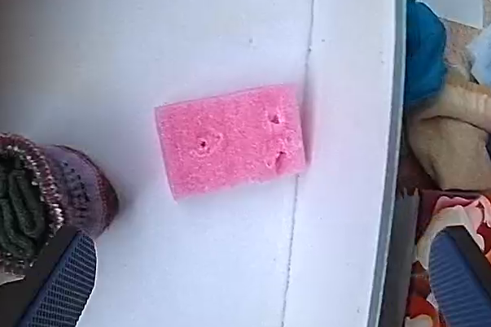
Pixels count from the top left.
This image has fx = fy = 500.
If every pixel's y were replaced by height minus y, which side would the white box @ [45, 2] land on, left or right?
1: right 2: left
2
If the photo were rotated 180 degrees, which side would the white box @ [45, 2] end up on, right or left?
1: right 2: left
1
